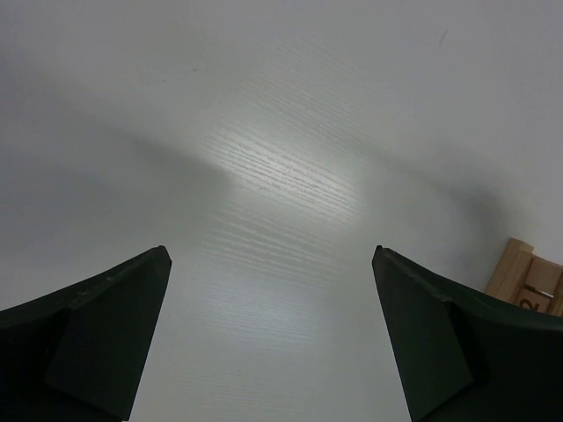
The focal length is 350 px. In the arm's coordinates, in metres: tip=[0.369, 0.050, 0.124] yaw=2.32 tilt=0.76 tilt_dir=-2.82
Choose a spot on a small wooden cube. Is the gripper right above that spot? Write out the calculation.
Small wooden cube: at (529, 299)
Going straight down, the gripper lands at: (217, 208)
Error right in the picture ≈ 0.320 m
Error up in the picture ≈ -0.116 m
Picture right, in the arm's axes = (cos(yaw), sin(yaw)) = (cos(2.32), sin(2.32)) = (-0.681, 0.732)
Picture up, in the arm's axes = (-sin(yaw), cos(yaw)) = (-0.732, -0.681)
Move = error right × picture right + error up × picture up = 0.320 × (-0.681, 0.732) + (-0.116) × (-0.732, -0.681) = (-0.133, 0.313) m
Goal = tip + move = (0.369, 0.050) + (-0.133, 0.313) = (0.236, 0.363) m
Length of the move = √((-0.133)² + 0.313²) = 0.340 m
Lined up (within 0.02 m)? 0.340 ≥ 0.02, so no
